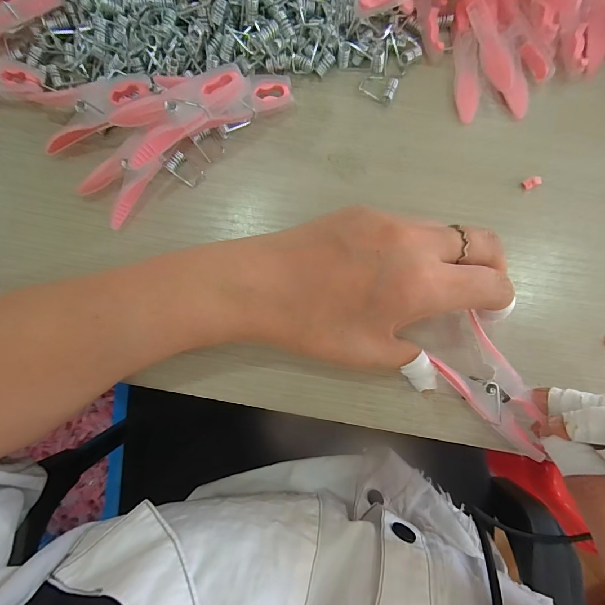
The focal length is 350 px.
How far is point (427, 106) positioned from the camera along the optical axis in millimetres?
224

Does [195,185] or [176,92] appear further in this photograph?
[195,185]

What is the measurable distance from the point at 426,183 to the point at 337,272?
0.365 ft

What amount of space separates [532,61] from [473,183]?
8.6 centimetres

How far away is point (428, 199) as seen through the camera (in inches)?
8.52

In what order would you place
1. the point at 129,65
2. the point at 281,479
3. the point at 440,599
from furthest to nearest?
1. the point at 281,479
2. the point at 129,65
3. the point at 440,599

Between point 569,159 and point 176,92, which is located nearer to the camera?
point 176,92

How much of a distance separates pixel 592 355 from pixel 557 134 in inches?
5.52

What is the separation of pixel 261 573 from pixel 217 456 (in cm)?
50.1

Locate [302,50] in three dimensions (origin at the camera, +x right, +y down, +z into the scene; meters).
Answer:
(0.000, -0.162, 0.222)

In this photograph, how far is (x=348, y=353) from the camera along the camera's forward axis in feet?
0.541

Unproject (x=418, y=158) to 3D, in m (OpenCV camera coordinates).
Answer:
(0.074, -0.092, 0.220)

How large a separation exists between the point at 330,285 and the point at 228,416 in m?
0.549

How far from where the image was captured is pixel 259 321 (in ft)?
0.509

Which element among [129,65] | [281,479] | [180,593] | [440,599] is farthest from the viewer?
[281,479]

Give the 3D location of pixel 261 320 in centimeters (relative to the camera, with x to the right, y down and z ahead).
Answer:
(-1.9, 0.8, 15.5)

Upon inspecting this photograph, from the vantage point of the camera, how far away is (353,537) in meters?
0.196

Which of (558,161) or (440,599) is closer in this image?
(440,599)

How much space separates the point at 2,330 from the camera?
0.169 meters

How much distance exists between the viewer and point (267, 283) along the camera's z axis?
154mm

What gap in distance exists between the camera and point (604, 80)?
222 millimetres

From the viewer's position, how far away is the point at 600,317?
0.213 m

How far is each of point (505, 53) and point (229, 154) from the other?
0.179 m
